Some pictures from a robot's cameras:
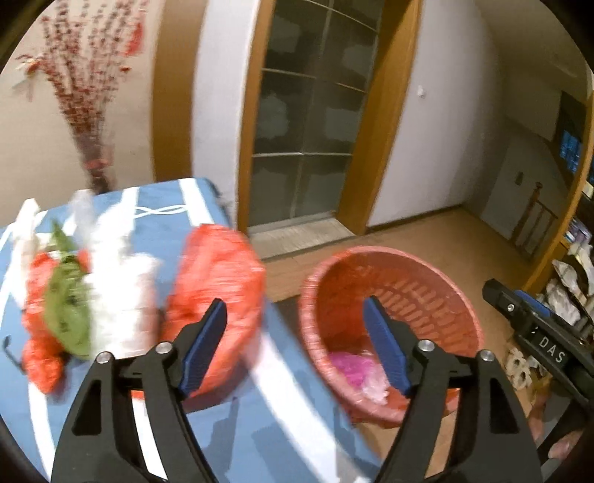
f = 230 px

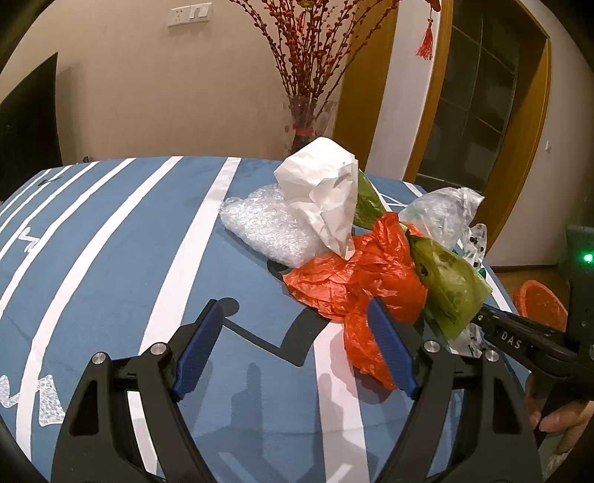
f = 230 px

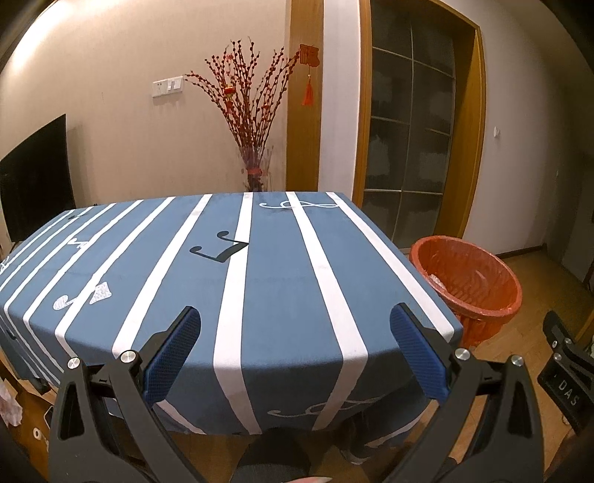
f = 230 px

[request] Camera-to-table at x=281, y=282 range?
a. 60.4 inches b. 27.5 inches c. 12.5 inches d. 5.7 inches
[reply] c. 12.5 inches
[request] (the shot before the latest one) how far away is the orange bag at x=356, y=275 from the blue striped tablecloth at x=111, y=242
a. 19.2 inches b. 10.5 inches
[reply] b. 10.5 inches
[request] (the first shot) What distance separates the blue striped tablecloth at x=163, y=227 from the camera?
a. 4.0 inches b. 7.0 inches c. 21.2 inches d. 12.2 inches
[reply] d. 12.2 inches
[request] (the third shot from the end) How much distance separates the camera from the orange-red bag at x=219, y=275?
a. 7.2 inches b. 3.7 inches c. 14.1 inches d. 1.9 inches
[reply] a. 7.2 inches
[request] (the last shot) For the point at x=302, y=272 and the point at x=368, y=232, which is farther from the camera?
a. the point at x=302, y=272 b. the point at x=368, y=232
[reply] b. the point at x=368, y=232
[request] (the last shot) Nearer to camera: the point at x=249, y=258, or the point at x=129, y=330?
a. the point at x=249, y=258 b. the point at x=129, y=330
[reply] b. the point at x=129, y=330
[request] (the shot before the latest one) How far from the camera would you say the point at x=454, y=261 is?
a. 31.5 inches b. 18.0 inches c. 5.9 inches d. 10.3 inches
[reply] c. 5.9 inches
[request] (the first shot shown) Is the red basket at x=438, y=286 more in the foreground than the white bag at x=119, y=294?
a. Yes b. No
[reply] b. No
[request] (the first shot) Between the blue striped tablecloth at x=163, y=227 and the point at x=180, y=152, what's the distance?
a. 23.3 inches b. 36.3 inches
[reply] a. 23.3 inches
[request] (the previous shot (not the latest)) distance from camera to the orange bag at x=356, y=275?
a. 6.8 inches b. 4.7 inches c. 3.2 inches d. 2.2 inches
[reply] a. 6.8 inches
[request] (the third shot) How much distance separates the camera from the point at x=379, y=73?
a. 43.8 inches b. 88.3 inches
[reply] a. 43.8 inches
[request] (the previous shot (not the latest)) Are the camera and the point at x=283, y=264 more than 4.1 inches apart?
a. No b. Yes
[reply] b. Yes
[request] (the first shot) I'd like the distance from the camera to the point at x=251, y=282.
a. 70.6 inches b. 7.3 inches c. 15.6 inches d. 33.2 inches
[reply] b. 7.3 inches
